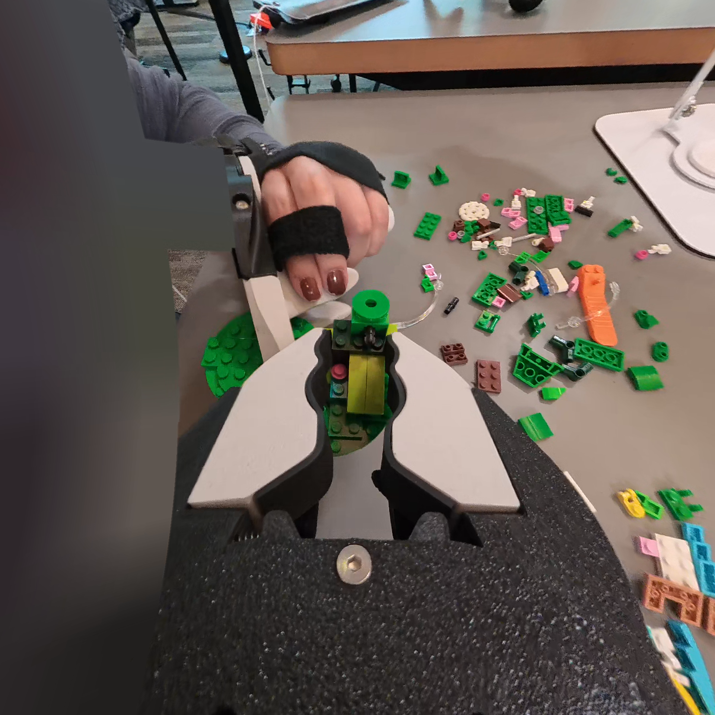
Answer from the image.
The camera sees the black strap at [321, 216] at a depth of 5.7 in.
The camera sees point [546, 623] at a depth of 1.7 in.
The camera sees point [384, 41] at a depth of 14.8 in.
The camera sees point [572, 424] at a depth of 7.9 in.
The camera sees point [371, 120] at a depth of 15.2 in.
